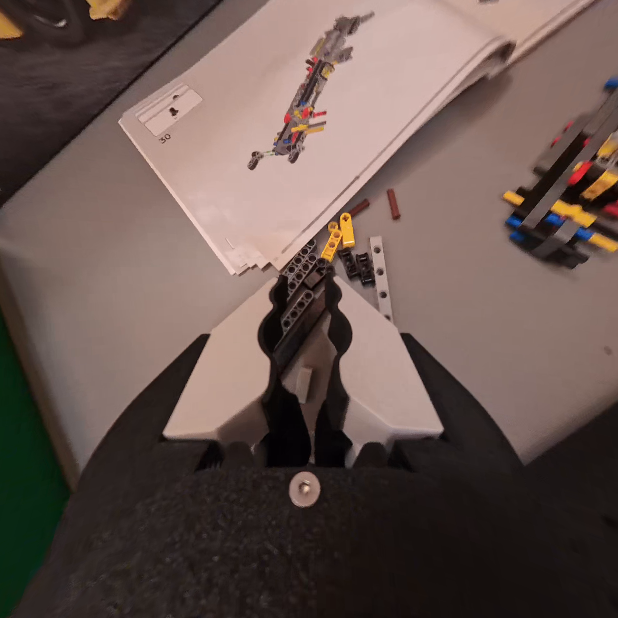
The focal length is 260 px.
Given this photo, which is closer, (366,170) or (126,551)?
(126,551)

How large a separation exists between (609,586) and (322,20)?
0.41 meters

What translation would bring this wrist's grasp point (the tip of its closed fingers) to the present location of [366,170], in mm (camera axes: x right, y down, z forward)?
(41, -84, 31)

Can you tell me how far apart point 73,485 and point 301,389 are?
0.17 m

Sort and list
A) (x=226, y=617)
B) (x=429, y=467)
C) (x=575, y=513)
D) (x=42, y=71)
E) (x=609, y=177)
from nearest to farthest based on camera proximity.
(x=226, y=617), (x=429, y=467), (x=575, y=513), (x=609, y=177), (x=42, y=71)

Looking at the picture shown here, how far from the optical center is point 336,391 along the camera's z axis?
76 mm

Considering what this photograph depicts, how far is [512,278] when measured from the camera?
172mm

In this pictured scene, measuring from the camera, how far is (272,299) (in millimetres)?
114

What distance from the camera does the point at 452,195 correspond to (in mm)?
189

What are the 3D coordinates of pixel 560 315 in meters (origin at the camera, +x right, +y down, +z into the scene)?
(0.159, 0.004, 0.164)

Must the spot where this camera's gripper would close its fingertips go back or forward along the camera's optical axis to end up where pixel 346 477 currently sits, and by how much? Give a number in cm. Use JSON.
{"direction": "back", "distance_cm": 10.1}

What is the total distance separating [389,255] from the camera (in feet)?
0.61

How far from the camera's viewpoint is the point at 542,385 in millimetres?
157

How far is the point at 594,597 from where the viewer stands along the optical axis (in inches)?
4.63

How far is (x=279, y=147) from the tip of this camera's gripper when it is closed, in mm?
131

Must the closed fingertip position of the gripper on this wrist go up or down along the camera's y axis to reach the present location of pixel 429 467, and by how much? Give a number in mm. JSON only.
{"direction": "down", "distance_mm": 49}

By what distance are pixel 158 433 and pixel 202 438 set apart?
1.1 centimetres

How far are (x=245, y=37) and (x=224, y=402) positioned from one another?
12.66 inches

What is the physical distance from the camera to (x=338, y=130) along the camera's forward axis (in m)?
0.20

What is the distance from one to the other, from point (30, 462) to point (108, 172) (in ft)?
0.73

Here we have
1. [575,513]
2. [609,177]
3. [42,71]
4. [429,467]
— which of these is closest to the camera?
[429,467]

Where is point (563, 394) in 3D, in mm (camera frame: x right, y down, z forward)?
(152, 51, 155)

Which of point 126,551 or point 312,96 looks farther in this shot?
point 312,96

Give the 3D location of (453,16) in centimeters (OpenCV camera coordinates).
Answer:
(10.8, -21.9, 19.4)

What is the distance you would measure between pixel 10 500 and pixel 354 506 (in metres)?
0.20

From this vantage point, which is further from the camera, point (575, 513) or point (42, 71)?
point (42, 71)

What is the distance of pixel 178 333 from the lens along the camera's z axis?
0.19m
